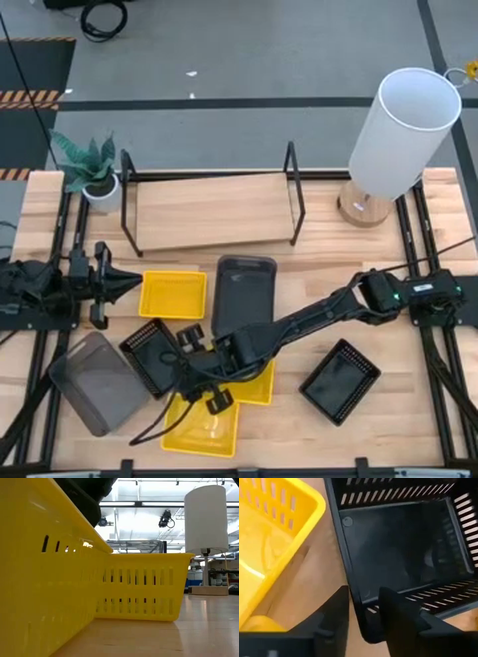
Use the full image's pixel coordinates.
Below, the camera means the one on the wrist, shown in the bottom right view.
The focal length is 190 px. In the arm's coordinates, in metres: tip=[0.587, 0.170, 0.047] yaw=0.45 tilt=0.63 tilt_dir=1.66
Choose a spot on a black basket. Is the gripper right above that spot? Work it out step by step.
Black basket: pixel (419, 542)
Going straight down, the gripper lands at: (348, 594)
Offset right in the picture ≈ 0.070 m
Offset up in the picture ≈ 0.051 m
Picture right, in the arm's axes = (cos(yaw), sin(yaw)) = (cos(0.45), sin(0.45)) = (0.900, 0.435)
Picture up, in the arm's axes = (-sin(yaw), cos(yaw)) = (-0.435, 0.900)
Move = offset right × picture right + offset up × picture up = 0.070 × (0.900, 0.435) + 0.051 × (-0.435, 0.900) = (0.041, 0.076) m
New position = tip + move = (0.587, 0.170) + (0.041, 0.076) = (0.628, 0.246) m
Length of the move = √(0.041² + 0.076²) = 0.086 m
Lined up (within 0.02 m)? 0.086 ≥ 0.02, so no
